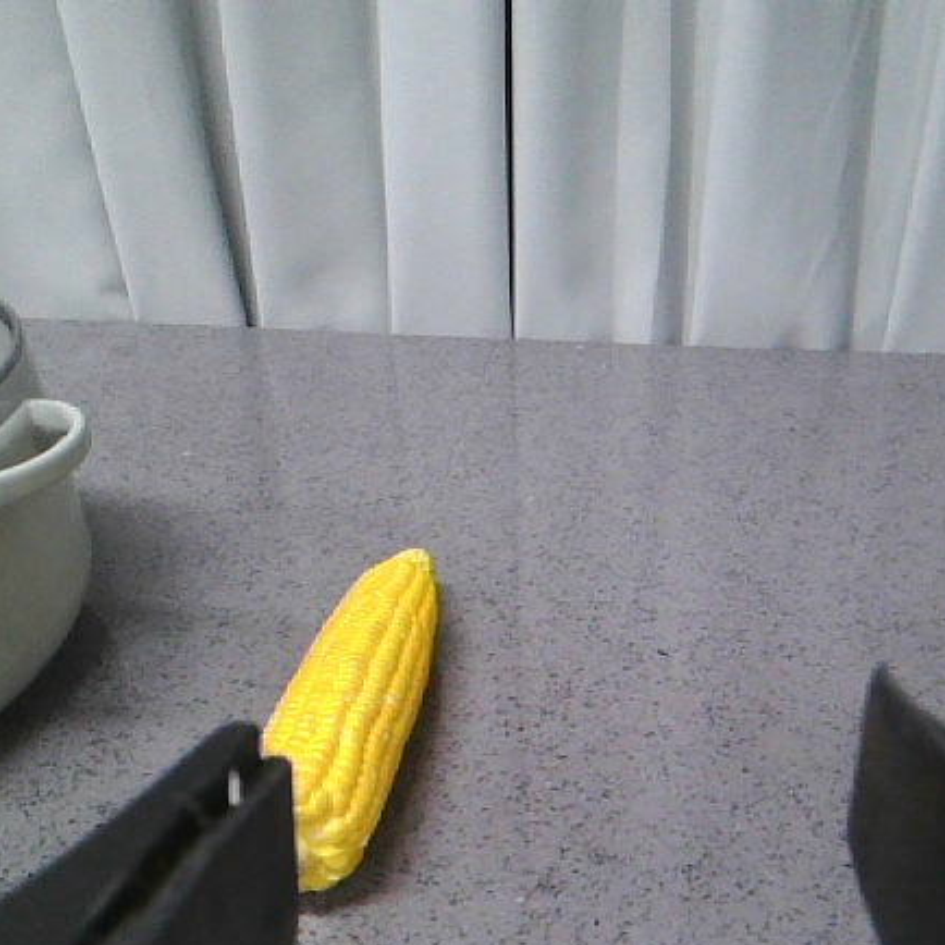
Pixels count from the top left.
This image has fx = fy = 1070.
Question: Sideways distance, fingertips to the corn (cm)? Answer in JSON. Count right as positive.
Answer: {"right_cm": -7}

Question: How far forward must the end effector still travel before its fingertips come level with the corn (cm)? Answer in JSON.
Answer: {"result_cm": 21}

